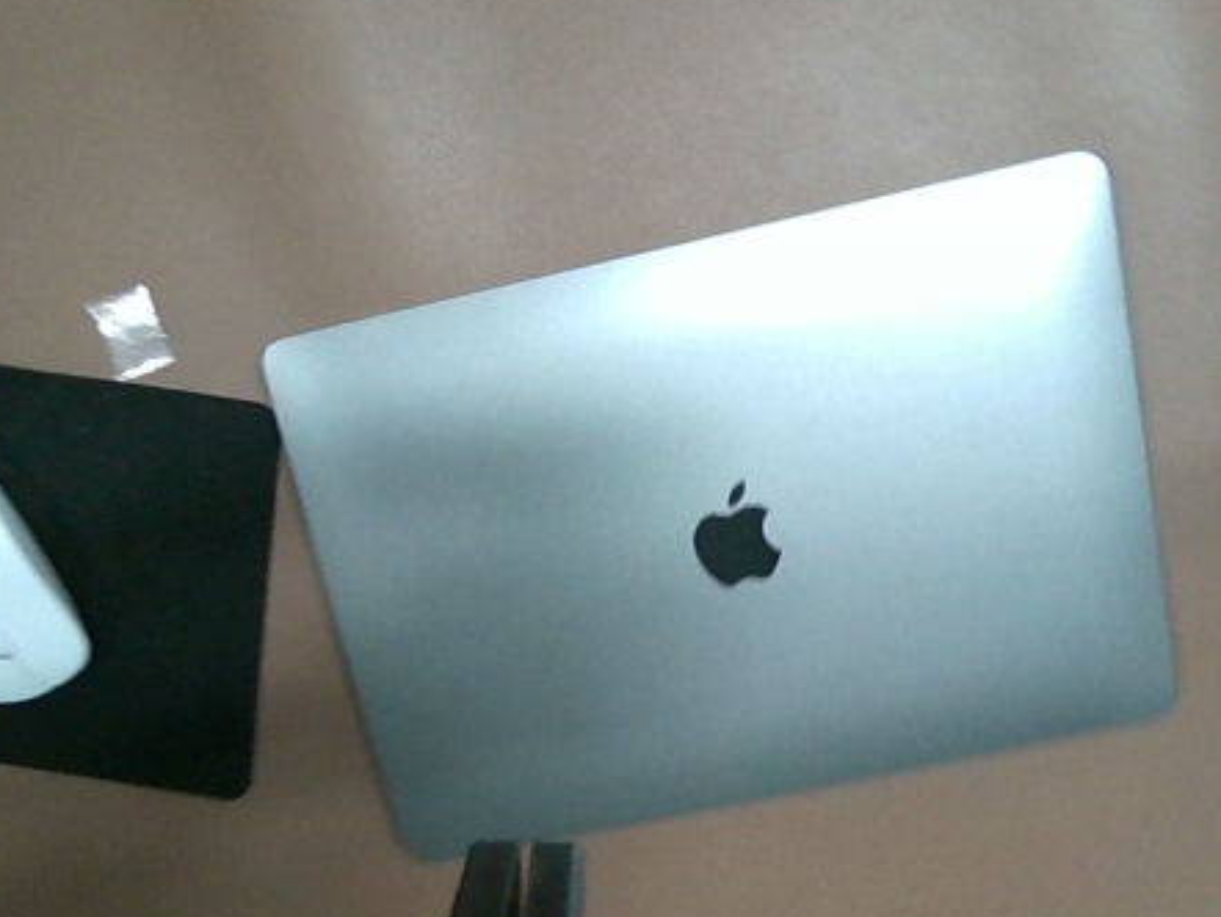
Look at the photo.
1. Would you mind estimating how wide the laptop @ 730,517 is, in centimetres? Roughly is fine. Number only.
21
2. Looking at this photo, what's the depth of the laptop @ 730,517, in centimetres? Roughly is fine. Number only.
39
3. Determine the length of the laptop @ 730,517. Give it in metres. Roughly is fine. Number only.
0.30
